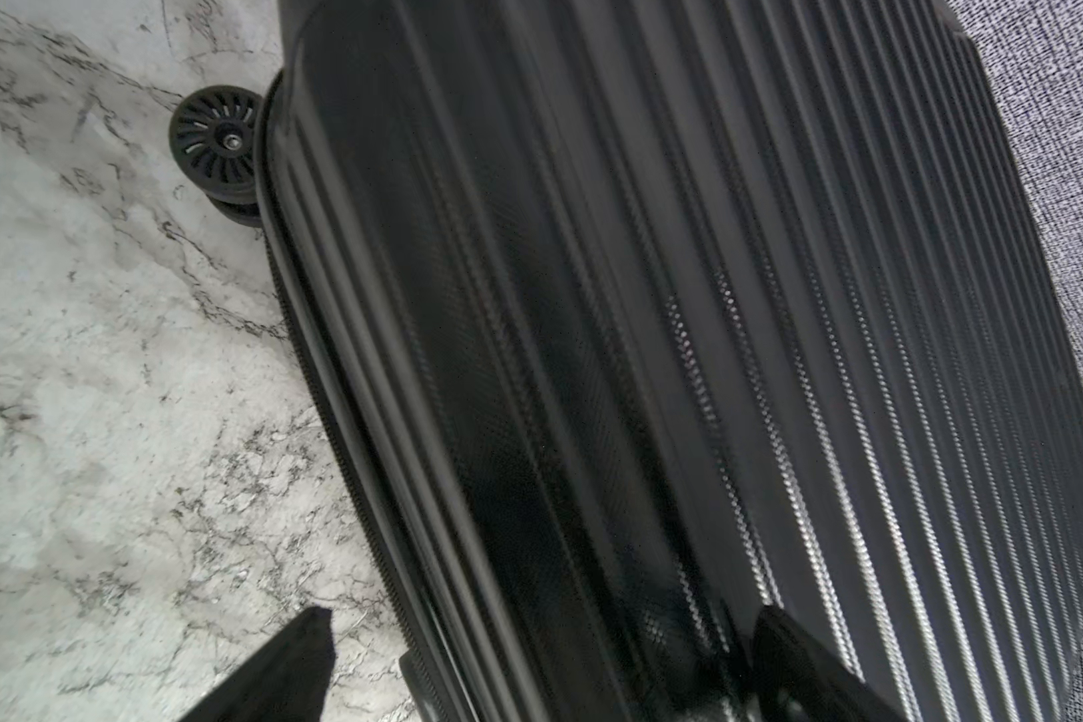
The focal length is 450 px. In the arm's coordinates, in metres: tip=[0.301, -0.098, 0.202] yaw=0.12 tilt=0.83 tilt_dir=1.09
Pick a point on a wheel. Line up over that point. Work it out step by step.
Wheel: at (216, 141)
Spot straight below the gripper: (528, 625)
Offset right in the image ≈ -0.079 m
Offset up in the image ≈ 0.165 m
Image right, in the arm's axes = (cos(yaw), sin(yaw)) = (cos(0.12), sin(0.12)) = (0.993, 0.120)
Image up, in the arm's axes = (-sin(yaw), cos(yaw)) = (-0.120, 0.993)
Move = offset right × image right + offset up × image up = -0.079 × (0.993, 0.120) + 0.165 × (-0.120, 0.993) = (-0.098, 0.154) m
Target = tip + move = (0.301, -0.098) + (-0.098, 0.154) = (0.203, 0.056) m
Distance to move = √((-0.098)² + 0.154²) = 0.183 m
Lined up already (within 0.02 m)? 0.183 ≥ 0.02, so no
